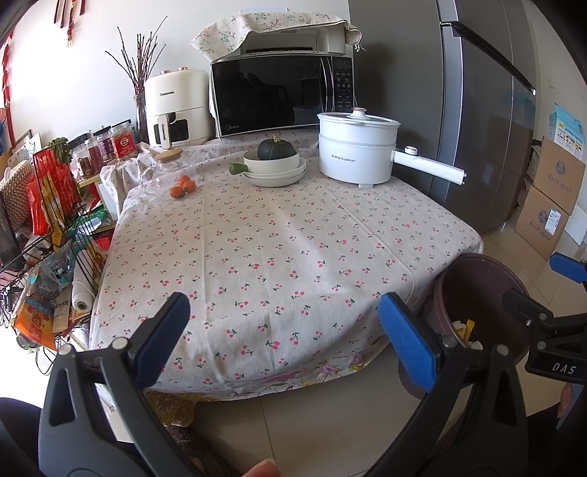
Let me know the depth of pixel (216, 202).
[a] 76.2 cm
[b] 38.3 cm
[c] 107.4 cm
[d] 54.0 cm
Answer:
[d]
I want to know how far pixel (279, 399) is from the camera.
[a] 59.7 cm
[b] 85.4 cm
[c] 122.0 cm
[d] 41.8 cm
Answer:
[d]
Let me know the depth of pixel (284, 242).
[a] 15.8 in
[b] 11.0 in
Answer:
[a]
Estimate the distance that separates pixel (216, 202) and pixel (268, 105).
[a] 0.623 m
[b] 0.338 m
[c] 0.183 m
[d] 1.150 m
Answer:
[b]
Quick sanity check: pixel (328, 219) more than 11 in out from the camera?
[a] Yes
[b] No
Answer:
[a]
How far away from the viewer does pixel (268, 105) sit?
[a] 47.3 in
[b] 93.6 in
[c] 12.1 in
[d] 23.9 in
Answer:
[d]
